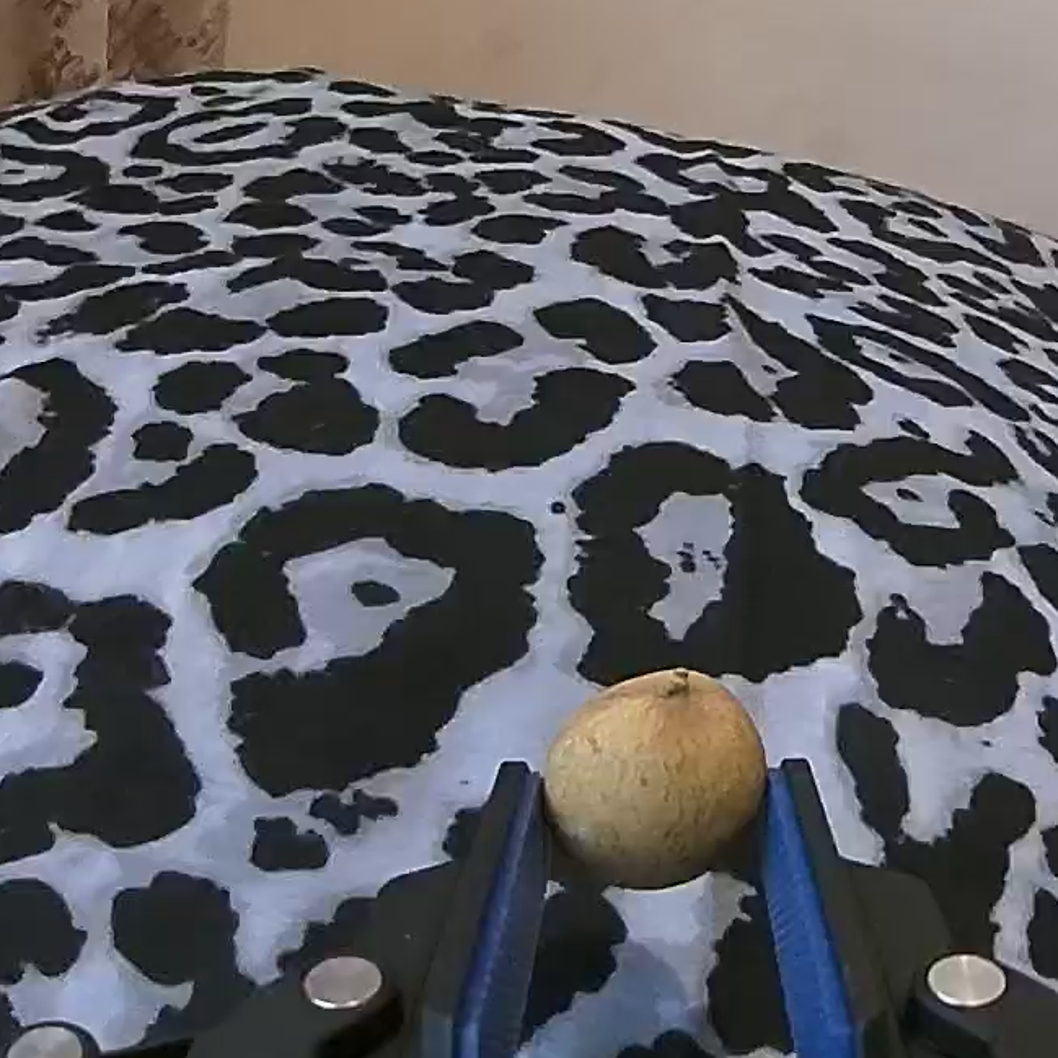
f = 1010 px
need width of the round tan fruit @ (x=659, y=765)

roughly 27 mm

